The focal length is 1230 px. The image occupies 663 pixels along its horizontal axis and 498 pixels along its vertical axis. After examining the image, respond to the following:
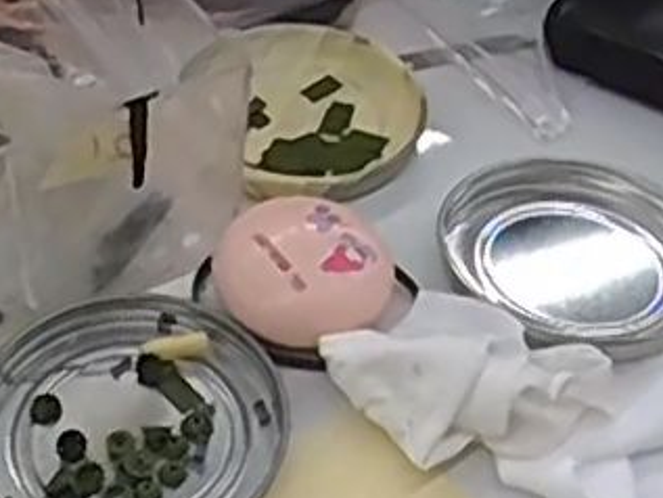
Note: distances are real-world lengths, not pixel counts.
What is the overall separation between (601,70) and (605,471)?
164 mm

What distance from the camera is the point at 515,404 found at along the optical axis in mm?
307

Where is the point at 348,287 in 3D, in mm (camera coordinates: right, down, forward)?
(4, 10, 331)

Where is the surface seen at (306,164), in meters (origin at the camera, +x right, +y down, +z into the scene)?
(-0.008, -0.027, 0.398)

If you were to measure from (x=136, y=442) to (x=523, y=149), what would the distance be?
16.9 centimetres

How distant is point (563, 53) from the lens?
0.432m

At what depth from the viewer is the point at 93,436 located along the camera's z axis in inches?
12.31

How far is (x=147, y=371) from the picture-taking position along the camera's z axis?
329mm

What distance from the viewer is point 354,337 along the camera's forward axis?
32.1 centimetres

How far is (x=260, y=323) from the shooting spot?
32.9 cm

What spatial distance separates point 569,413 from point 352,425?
0.055 meters

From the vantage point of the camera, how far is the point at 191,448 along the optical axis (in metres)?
0.314

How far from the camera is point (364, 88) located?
1.372 ft

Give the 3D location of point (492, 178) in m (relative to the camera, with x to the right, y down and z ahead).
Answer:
(0.049, -0.021, 0.382)

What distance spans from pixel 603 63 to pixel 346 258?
0.141 m

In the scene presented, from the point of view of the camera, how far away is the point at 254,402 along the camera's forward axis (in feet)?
1.072

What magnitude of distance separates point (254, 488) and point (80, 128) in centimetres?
9.9

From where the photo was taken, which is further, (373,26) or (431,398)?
(373,26)

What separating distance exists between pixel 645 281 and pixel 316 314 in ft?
0.336

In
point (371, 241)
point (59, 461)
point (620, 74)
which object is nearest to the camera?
point (59, 461)

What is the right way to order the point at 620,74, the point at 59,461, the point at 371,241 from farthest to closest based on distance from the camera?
the point at 620,74
the point at 371,241
the point at 59,461

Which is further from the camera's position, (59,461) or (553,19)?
(553,19)
